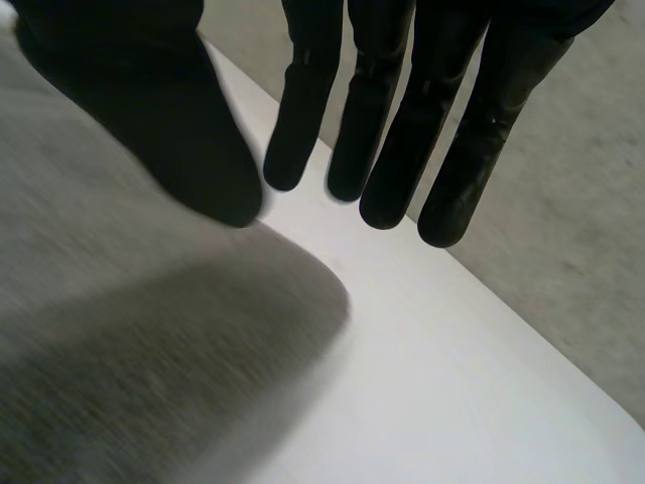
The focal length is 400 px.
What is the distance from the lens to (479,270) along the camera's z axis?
2.156 feet

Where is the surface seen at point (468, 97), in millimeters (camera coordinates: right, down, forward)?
(232, -220, 615)

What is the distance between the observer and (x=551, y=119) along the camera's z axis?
576 mm

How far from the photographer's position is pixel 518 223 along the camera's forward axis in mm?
620

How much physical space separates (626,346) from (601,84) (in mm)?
383

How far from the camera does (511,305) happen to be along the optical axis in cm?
64.2

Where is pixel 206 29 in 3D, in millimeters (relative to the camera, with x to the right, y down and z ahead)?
(-228, -423, 798)

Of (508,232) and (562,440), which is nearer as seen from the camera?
(562,440)

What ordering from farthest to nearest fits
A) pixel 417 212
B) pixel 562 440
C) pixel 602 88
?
pixel 417 212, pixel 602 88, pixel 562 440

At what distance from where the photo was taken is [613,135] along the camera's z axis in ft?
1.796

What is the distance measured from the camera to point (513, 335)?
0.545 meters

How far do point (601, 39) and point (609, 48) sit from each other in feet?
0.054

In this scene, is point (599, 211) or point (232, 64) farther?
point (232, 64)

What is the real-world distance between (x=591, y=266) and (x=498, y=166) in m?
0.201

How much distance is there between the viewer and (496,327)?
1.716 feet

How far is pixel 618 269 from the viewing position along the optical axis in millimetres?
573

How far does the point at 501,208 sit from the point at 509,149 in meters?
0.091

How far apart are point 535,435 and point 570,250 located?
0.341m

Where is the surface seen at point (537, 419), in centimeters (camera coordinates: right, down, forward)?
(21.3, 17.6, 38.2)

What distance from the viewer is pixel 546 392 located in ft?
1.469

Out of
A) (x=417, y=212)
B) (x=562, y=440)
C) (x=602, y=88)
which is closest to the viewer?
(x=562, y=440)

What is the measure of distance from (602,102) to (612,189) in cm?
12.2
